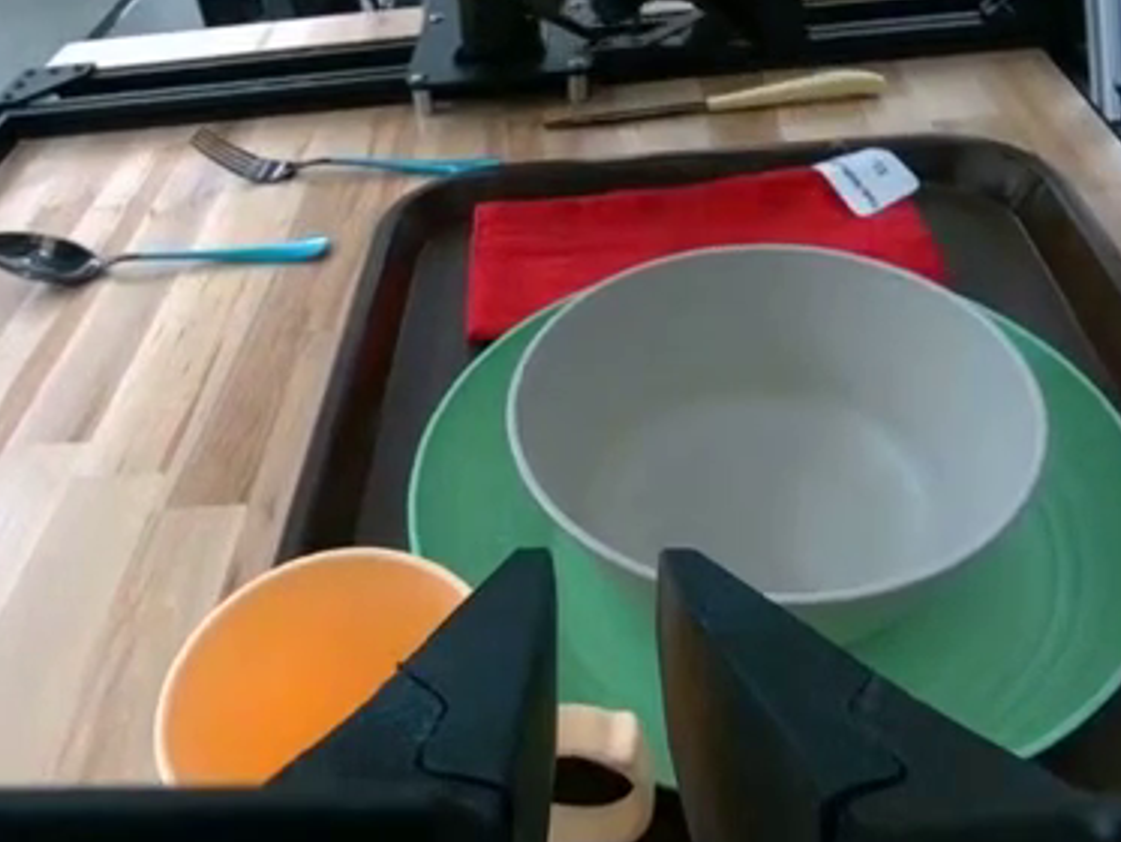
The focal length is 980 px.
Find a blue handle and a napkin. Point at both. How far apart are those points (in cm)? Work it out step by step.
Blue handle: at (425, 166), depth ≈ 60.7 cm
Napkin: at (554, 245), depth ≈ 51.5 cm
Difference across the image ≈ 10.3 cm
Depth difference = 60.7 - 51.5 = 9.2 cm
Total distance = √(difference across the image² + depth difference²) = √(10.3² + 9.2²) = 13.8 cm
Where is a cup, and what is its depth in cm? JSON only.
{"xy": [287, 660], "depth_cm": 26.4}
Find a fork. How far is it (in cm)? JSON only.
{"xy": [265, 169], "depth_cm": 63.0}
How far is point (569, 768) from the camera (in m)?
0.287
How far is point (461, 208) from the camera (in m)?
0.557
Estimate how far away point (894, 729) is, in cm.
6.6
